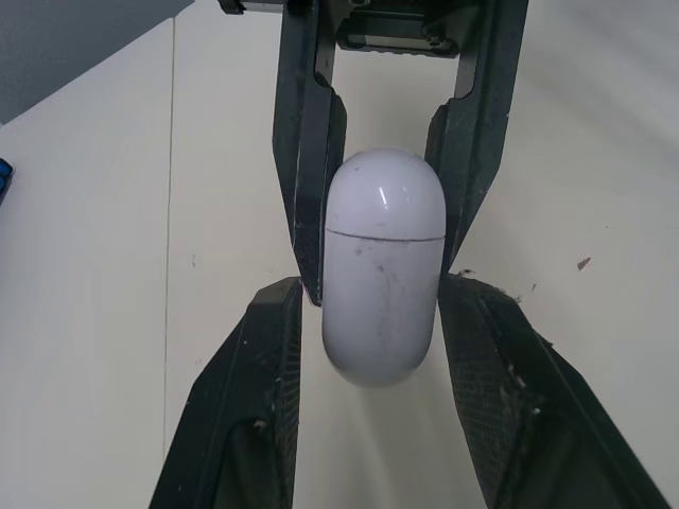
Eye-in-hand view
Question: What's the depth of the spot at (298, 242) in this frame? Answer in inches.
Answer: Depth: 3.8 in.

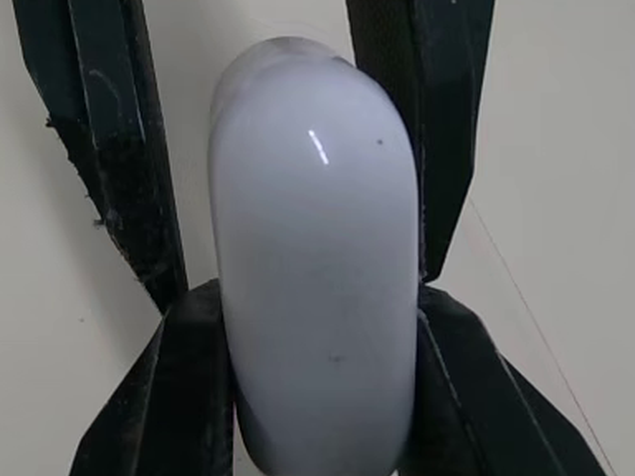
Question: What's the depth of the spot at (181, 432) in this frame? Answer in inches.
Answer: Depth: 2.4 in.

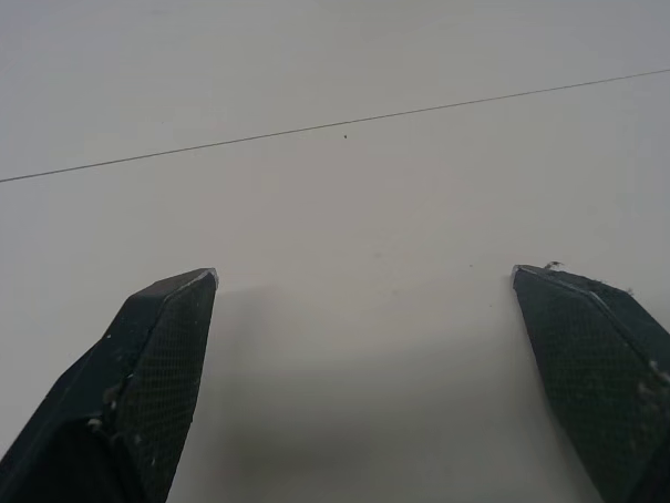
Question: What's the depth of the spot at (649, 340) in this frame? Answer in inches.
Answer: Depth: 2.5 in.

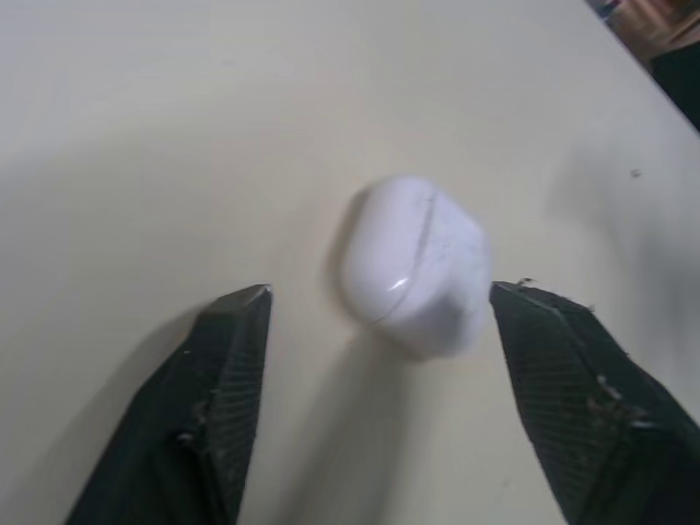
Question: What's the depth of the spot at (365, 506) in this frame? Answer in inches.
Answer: Depth: 3.8 in.

